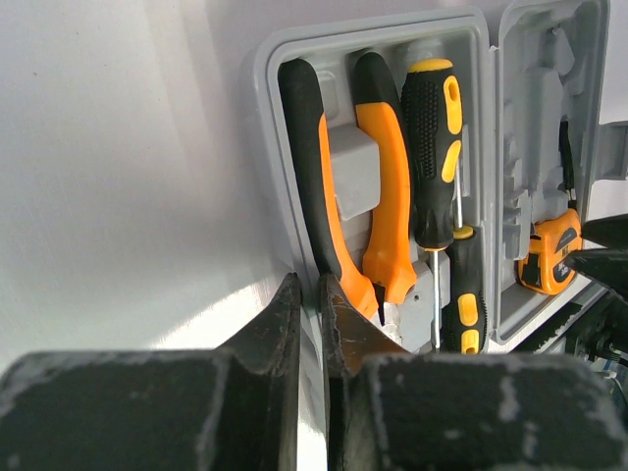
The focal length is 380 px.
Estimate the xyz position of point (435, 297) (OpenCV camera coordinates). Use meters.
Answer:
(0.063, 0.033, 0.202)

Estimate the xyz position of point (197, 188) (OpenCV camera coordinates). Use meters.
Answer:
(-0.042, -0.017, 0.134)

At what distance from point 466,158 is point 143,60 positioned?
0.481 feet

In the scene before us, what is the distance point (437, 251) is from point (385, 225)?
38mm

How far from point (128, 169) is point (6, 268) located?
4.4 cm

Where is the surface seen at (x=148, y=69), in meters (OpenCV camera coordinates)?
(-0.052, -0.052, 0.117)

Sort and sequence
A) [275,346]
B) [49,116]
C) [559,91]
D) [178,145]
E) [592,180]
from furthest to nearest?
[592,180], [559,91], [178,145], [49,116], [275,346]

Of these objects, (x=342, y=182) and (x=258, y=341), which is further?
(x=342, y=182)

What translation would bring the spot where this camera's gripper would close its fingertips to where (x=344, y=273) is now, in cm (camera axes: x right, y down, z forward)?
(1.4, -0.4, 0.5)

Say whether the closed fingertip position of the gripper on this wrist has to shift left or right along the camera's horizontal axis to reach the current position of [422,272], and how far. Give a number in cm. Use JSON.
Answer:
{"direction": "right", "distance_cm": 5.5}

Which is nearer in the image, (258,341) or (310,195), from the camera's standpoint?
(258,341)

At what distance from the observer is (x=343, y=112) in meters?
0.158

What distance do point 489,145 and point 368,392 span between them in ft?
0.590

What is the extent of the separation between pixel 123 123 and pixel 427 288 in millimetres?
155

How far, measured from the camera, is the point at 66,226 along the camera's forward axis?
0.114 m

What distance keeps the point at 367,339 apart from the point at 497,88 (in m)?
0.150

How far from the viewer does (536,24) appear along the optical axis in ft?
0.682

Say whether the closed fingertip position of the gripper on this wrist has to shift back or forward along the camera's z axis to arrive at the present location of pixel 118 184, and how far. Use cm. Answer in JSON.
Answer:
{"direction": "back", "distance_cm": 3.0}

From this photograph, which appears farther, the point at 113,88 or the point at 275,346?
the point at 113,88

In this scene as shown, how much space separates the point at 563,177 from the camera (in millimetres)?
279

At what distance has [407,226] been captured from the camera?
0.561 ft

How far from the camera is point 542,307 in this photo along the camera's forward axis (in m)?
0.272

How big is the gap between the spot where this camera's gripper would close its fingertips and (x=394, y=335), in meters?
0.062

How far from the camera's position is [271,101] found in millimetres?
124

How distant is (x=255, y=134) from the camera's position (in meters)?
0.134

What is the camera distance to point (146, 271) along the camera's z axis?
13.1 cm

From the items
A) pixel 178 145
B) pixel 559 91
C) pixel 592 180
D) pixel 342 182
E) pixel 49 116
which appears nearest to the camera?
pixel 49 116
